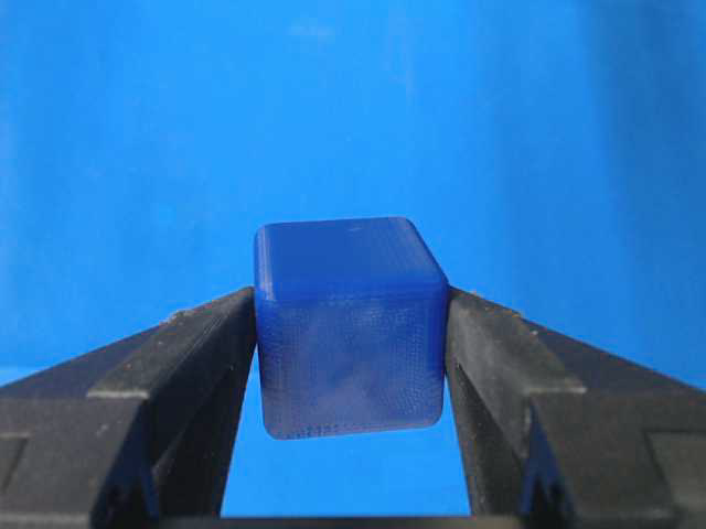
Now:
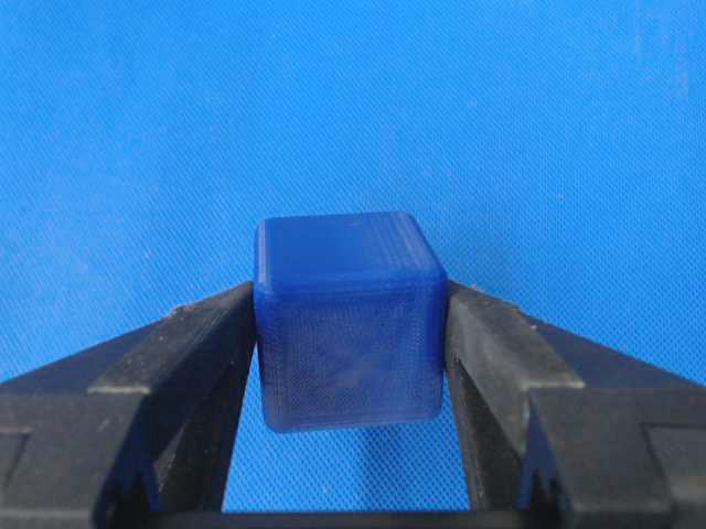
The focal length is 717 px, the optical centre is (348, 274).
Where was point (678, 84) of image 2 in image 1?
[406, 79]
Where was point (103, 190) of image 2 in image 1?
[100, 128]
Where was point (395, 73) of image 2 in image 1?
[260, 68]
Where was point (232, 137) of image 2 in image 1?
[172, 100]
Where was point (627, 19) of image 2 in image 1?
[380, 43]
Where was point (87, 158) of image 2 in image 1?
[88, 110]
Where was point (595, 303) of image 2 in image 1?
[366, 187]
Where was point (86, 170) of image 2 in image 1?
[89, 117]
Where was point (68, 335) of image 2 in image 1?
[92, 205]
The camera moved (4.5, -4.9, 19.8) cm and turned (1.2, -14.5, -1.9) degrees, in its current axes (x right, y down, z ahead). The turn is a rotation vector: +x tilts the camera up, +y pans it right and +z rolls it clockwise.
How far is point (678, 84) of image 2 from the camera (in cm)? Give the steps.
Match in image 1: (406, 79)
Lens distortion: small
Corrected for the turn = (406, 79) rotated by (-1.2, 14.5, 1.9) degrees = (602, 90)
Parallax in x = 602 − 678 = -76 px
Pixels from centre = 602 − 348 = 254 px
Depth = (focal length × move right − pixels from centre × move ahead) ÷ parallax = (717 × 4.5 − 254 × 19.8) ÷ (-76) = (3226.5 − 5029.2) ÷ (-76) = -1802.7 ÷ (-76) = 23.7 cm
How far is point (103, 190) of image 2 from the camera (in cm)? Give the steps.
Match in image 1: (100, 128)
Lens distortion: small
Corrected for the turn = (100, 128) rotated by (-1.2, 14.5, 1.9) degrees = (295, 146)
Parallax in x = 295 − 103 = 192 px
Pixels from centre = 295 − 348 = -53 px
Depth = (focal length × move right − pixels from centre × move ahead) ÷ parallax = (717 × 4.5 − (-53) × 19.8) ÷ 192 = (3226.5 − (-1049.4)) ÷ 192 = 4275.9 ÷ 192 = 22.3 cm
